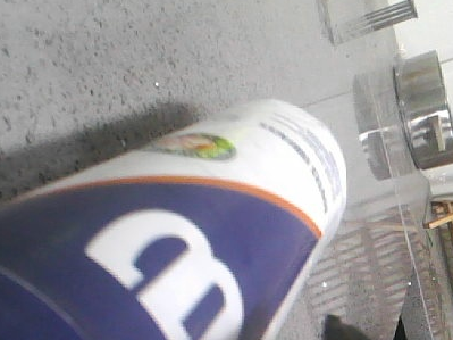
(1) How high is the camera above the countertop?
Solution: 12.7 centimetres
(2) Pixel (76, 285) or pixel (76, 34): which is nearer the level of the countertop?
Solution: Pixel (76, 34)
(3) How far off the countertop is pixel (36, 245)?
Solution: 6.0 centimetres
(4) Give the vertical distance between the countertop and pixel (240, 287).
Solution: 7.3 centimetres
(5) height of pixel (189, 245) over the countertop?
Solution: 7.0 centimetres
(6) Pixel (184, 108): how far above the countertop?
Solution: 0.0 centimetres
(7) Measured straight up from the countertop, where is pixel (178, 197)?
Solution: 6.4 centimetres
